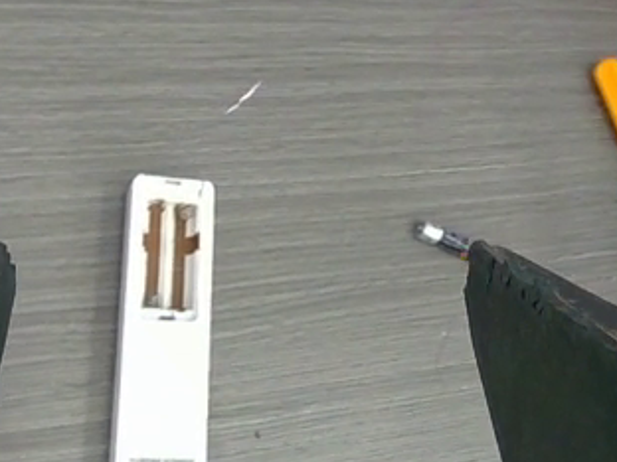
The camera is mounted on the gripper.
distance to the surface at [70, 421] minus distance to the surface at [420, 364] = -2 inches
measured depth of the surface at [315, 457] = 13 inches
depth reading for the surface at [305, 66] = 15 inches
